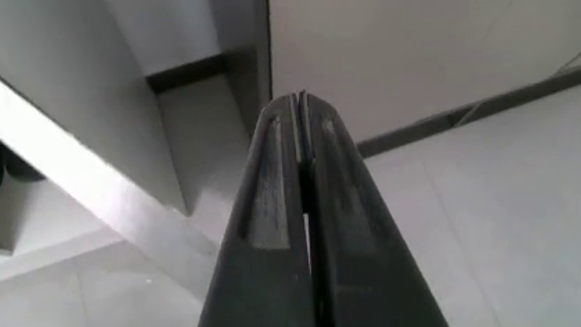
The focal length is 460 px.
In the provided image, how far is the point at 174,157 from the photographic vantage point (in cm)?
90.9

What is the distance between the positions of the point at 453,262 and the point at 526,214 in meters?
0.169

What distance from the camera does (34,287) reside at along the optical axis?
0.851 m

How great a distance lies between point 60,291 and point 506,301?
824mm

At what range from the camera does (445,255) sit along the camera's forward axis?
884 mm

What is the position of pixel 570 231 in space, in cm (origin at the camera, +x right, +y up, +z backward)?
(52.6, -12.6, -90.1)

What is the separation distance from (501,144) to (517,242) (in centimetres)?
19.0

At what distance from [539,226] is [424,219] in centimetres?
21.7

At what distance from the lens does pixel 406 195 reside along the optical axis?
0.902 meters

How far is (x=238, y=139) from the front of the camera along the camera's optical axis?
3.018ft

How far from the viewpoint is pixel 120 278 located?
0.856 metres

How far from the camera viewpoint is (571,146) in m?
0.929

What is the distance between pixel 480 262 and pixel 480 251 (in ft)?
0.066

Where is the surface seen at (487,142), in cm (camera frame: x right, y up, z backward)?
(38.8, 4.3, -92.7)

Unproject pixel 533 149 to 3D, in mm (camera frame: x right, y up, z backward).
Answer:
(475, 29, -926)

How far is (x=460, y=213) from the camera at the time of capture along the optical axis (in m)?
0.900

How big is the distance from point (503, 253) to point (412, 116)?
0.355m

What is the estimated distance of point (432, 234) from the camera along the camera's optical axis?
890 millimetres
